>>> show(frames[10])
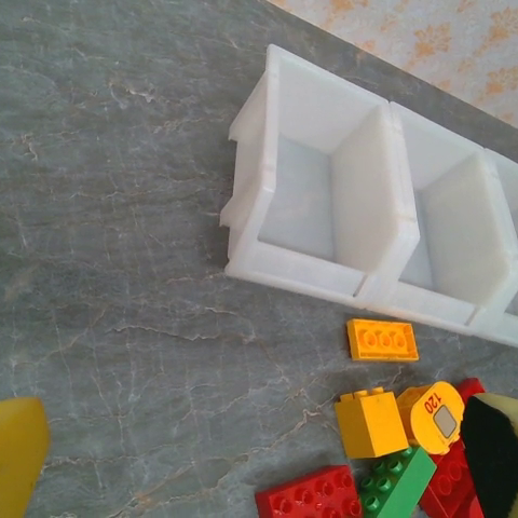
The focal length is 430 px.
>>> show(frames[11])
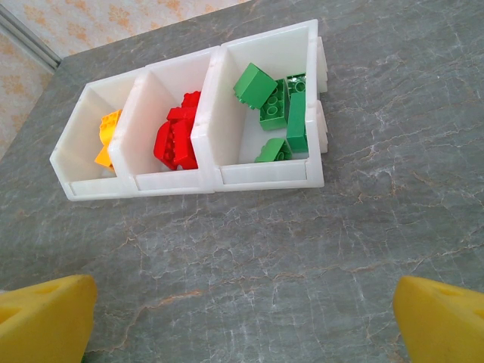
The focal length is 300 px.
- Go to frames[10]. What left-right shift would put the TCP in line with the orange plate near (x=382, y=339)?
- Just about 4.3 in right.
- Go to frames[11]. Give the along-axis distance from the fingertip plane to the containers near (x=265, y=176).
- About 8.0 in, forward only.
